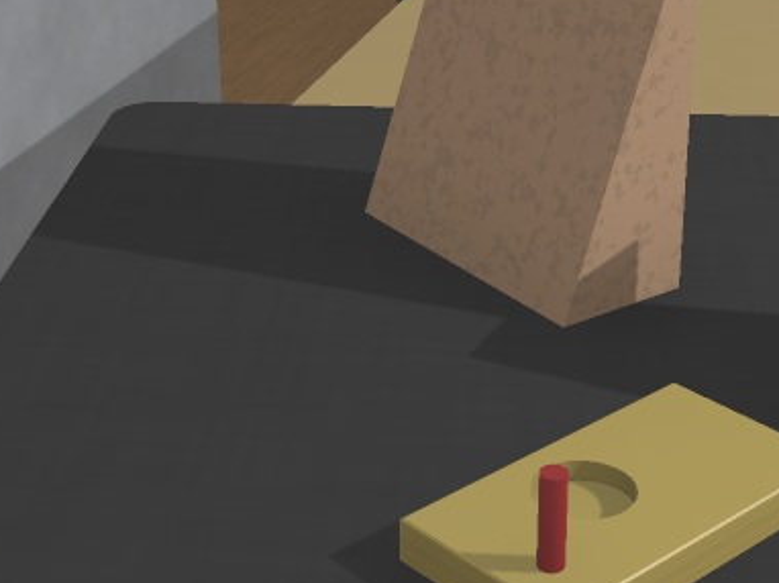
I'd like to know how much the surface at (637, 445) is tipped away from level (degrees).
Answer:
0°
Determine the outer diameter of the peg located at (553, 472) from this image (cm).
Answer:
0.6 cm
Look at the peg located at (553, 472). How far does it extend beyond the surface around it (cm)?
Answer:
2.1 cm
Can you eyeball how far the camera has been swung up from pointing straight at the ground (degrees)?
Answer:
64°
